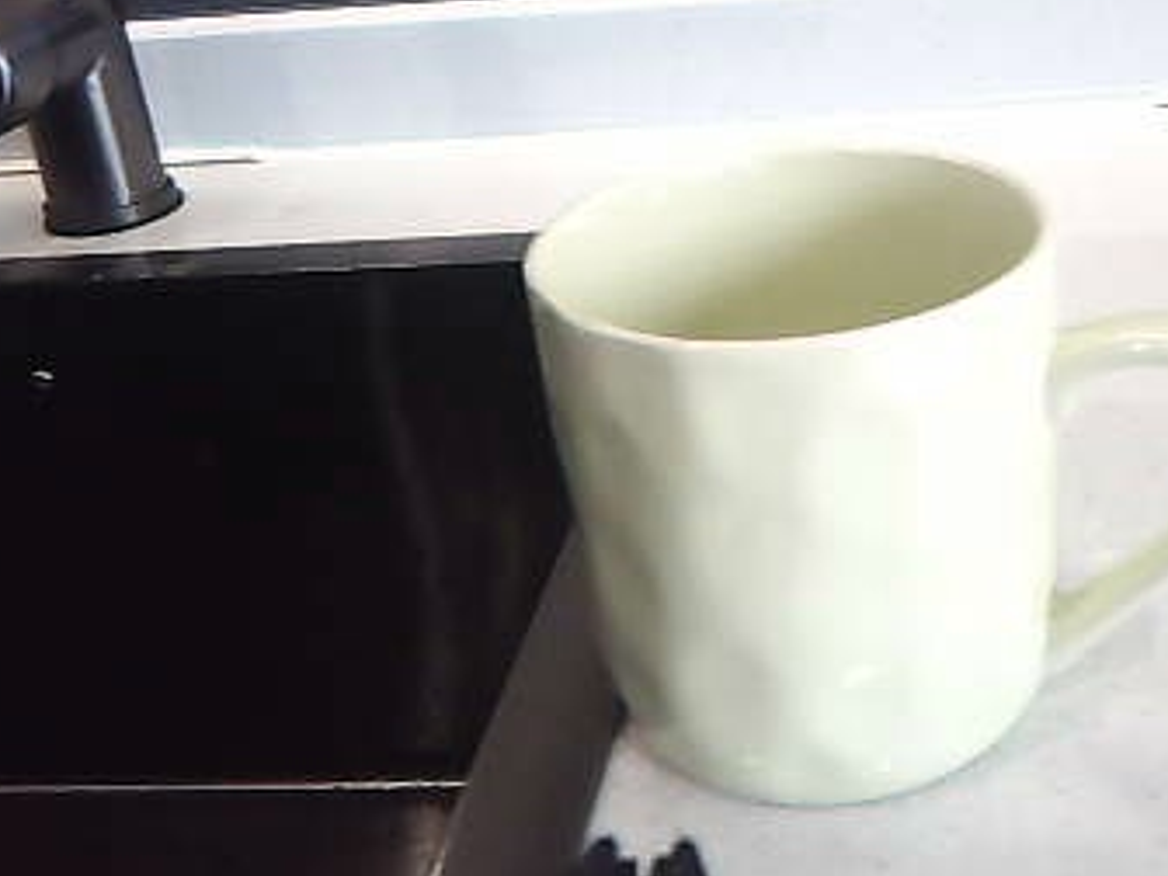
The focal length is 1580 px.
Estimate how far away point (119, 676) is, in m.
0.56
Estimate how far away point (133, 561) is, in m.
0.54
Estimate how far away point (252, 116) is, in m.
0.63
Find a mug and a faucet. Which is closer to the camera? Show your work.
Mug: at (804, 352), depth ~ 22.8 cm
Faucet: at (33, 53), depth ~ 52.1 cm
Comparison: 22.8 < 52.1
Closer to the camera: mug
